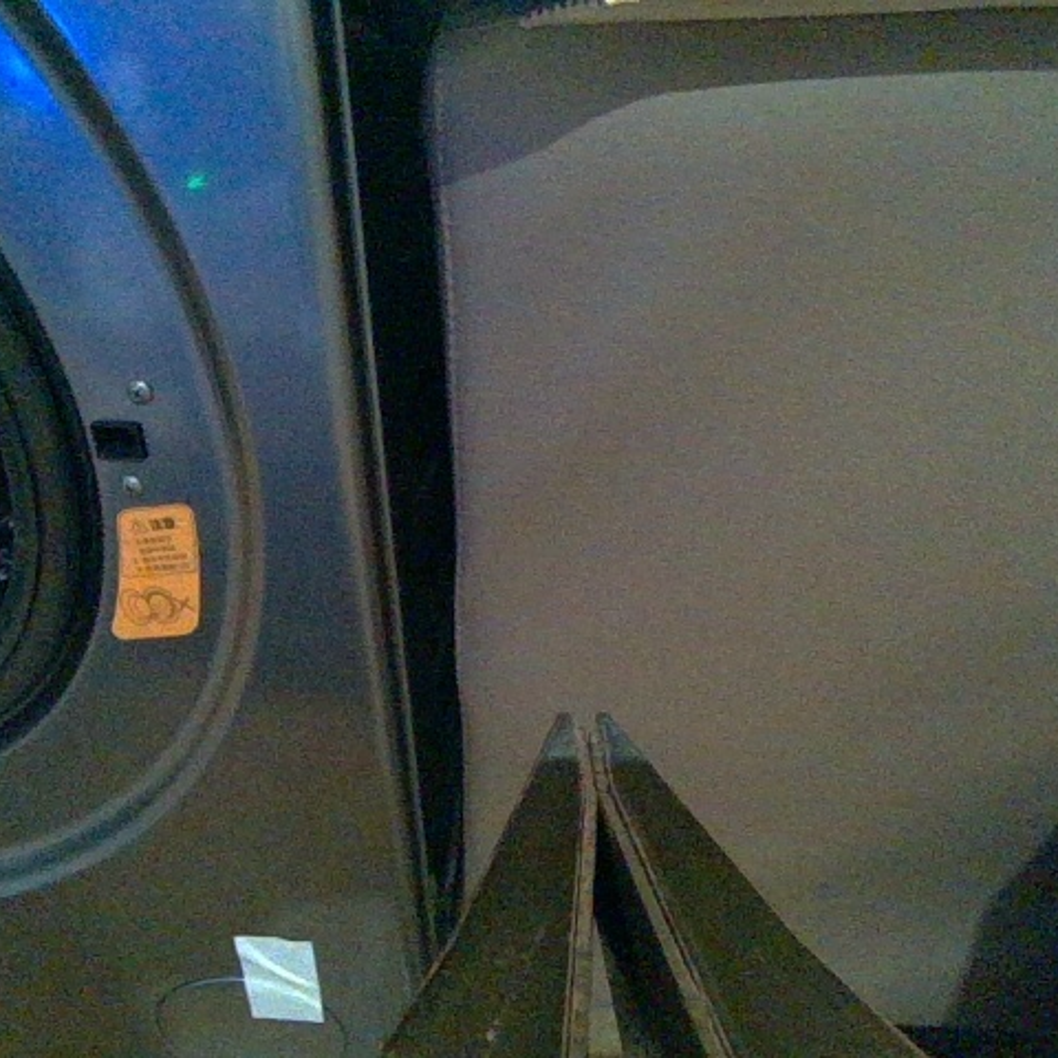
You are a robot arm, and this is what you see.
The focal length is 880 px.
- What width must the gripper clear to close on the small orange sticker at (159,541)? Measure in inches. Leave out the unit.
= 1.3
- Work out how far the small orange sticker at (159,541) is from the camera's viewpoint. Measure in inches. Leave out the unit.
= 13.4
